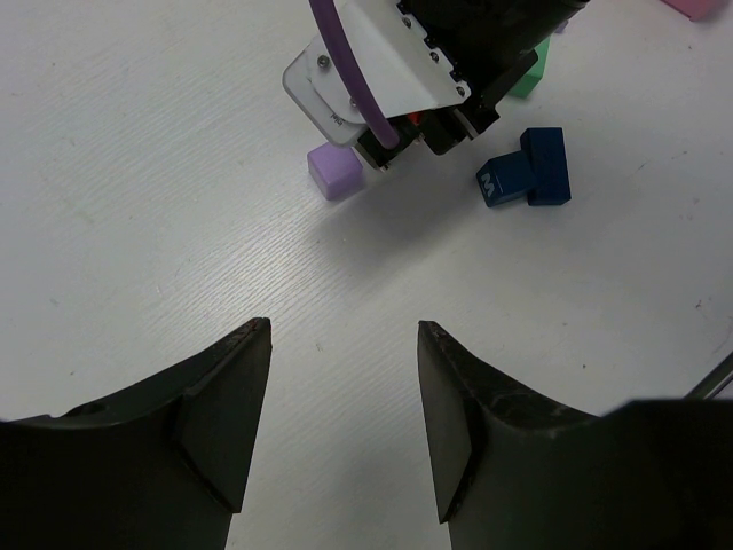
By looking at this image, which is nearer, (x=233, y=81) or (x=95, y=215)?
(x=95, y=215)

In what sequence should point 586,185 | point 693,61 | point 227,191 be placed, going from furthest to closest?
point 693,61 → point 586,185 → point 227,191

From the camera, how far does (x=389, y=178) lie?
0.351 meters

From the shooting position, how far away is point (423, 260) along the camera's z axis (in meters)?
0.343

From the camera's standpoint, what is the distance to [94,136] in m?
0.337

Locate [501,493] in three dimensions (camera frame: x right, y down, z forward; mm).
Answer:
(20, 30, 62)

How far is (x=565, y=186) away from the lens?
346mm

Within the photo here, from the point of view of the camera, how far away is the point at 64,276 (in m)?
0.320

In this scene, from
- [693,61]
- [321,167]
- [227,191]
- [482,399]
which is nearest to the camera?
[482,399]

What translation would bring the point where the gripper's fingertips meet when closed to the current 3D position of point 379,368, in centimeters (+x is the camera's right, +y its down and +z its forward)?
(2.1, 4.8, 17.9)

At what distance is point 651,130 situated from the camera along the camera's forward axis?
37.5 cm

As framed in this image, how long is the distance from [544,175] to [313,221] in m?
0.182

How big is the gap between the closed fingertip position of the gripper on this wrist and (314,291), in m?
0.186

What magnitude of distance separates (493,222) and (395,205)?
0.078 metres

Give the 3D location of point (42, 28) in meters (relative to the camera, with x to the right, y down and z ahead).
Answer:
(-0.245, -0.196, 0.347)

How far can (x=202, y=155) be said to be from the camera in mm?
342

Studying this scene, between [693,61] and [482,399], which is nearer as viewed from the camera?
[482,399]

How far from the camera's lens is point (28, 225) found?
1.062ft

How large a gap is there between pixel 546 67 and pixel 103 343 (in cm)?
41.1

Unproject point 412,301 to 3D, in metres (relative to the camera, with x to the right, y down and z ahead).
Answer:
(0.041, 0.017, 0.338)

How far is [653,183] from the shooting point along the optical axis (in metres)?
0.368

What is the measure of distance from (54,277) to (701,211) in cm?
50.8

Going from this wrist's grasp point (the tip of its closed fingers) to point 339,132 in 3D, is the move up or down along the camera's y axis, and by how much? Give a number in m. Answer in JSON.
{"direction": "up", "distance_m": 0.079}

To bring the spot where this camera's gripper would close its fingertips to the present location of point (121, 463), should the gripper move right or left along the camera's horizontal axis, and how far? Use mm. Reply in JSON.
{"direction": "left", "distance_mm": 26}

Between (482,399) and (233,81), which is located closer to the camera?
(482,399)

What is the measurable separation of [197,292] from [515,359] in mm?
241

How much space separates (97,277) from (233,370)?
26.8 centimetres
